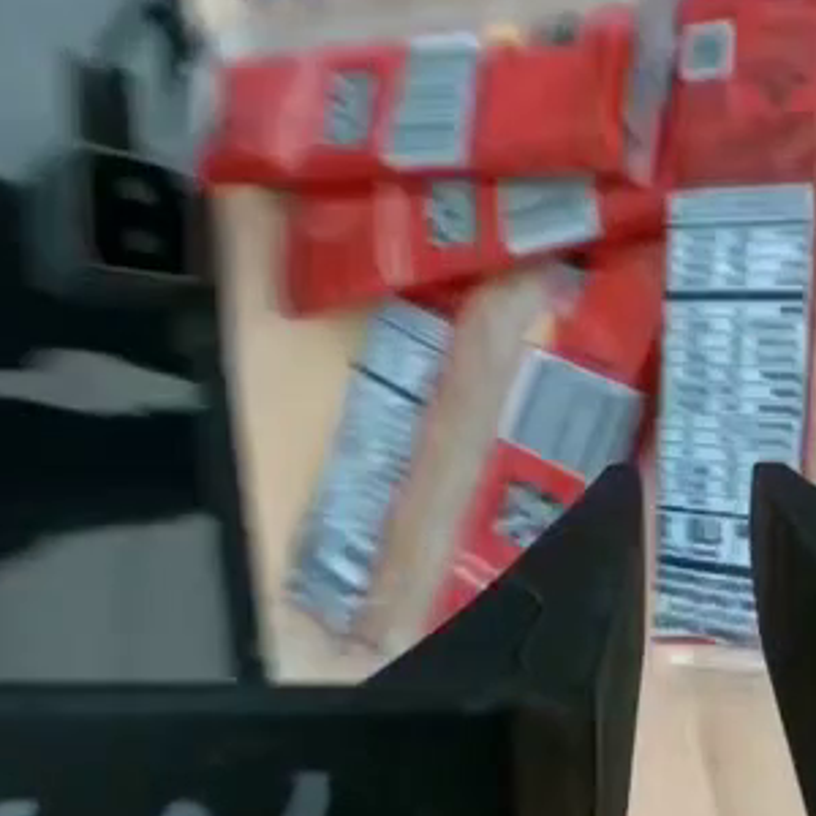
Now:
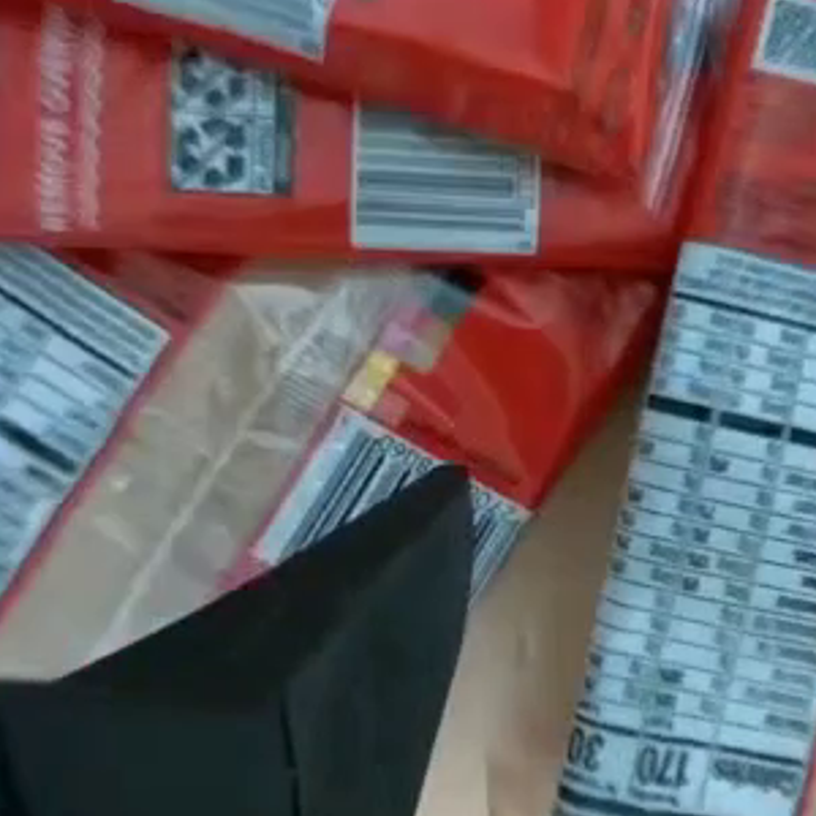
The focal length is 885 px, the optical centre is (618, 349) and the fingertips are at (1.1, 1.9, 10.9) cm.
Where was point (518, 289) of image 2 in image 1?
[610, 255]
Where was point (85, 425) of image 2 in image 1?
[426, 381]
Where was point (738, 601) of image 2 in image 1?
[731, 412]
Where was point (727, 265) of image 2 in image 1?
[690, 201]
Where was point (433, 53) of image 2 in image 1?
[511, 142]
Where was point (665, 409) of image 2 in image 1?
[672, 298]
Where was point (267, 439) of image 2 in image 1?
[499, 372]
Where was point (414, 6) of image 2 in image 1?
[502, 124]
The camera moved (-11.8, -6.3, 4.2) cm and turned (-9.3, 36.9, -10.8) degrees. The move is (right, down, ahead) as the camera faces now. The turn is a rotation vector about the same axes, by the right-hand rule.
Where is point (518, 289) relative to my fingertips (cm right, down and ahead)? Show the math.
Same point in image 1: (610, 255)
Lens distortion: small
With the camera's turn undone = (610, 255) rotated by (9.3, -36.9, 10.8) degrees = (-26, -9)
Disparity in x = -26 − 518 = -544 px
Pixels from centre = -26 − 618 = -644 px
Depth = (focal length × move right − pixels from centre × move ahead) / disparity = (885 × (-11.8) − (-644) × 4.2) / (-544) = (-10443 − (-2704.8)) / (-544) = -7738.2 / (-544) = 14.2 cm
Right of the camera = (x − centre x) × depth / focal length = (518 − 618) × 14.2 / 885 = -1.6 cm
Down from the camera = (y − centre y) × depth / focal length = (289 − 349) × 14.2 / 885 = -1.0 cm
From the fingertips = (right, down, depth) − fingertips = (-1.6, -1.0, 14.2) − (1.1, 1.9, 10.9) = (-2.7, -2.9, 3.3) cm
Between the fingers? no
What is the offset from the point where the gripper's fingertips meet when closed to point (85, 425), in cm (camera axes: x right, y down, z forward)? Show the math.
Same point in image 1: (426, 381)
Lens distortion: small
With the camera's turn undone = (426, 381) rotated by (9.3, -36.9, 10.8) degrees = (-399, 81)
Disparity in x = -399 − 85 = -484 px
Pixels from centre = -399 − 618 = -1017 px
Depth = (focal length × move right − pixels from centre × move ahead) / disparity = (885 × (-11.8) − (-1017) × 4.2) / (-484) = (-10443 − (-4271.4)) / (-484) = -6171.6 / (-484) = 12.8 cm
Right of the camera = (x − centre x) × depth / focal length = (85 − 618) × 12.8 / 885 = -7.7 cm
Down from the camera = (y − centre y) × depth / focal length = (425 − 349) × 12.8 / 885 = 1.1 cm
From the fingertips = (right, down, depth) − fingertips = (-7.7, 1.1, 12.8) − (1.1, 1.9, 10.9) = (-8.8, -0.8, 1.9) cm
Between the fingers? no
